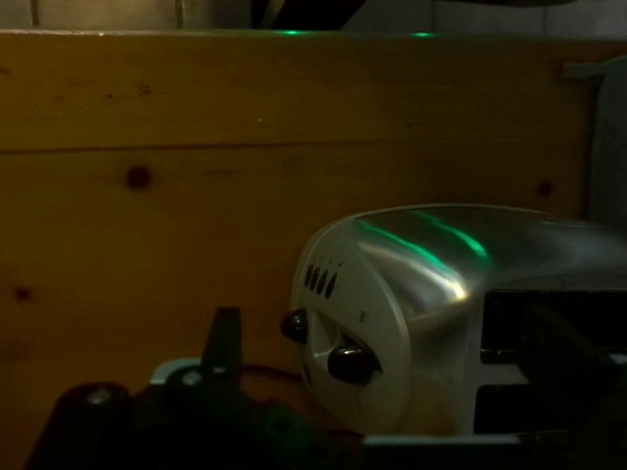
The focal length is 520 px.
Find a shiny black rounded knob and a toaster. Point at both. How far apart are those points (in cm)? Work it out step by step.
Shiny black rounded knob: at (353, 363), depth ≈ 27.3 cm
Toaster: at (419, 281), depth ≈ 27.3 cm
Difference in the image plane ≈ 5.5 cm
Depth difference = 27.3 − 27.3 = 0.0 cm
Total distance = √(difference in the image plane² + depth difference²) = √(5.5² + 0.0²) = 5.5 cm
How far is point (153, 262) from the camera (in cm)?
40.1
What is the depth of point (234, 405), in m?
0.101
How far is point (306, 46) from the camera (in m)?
0.398
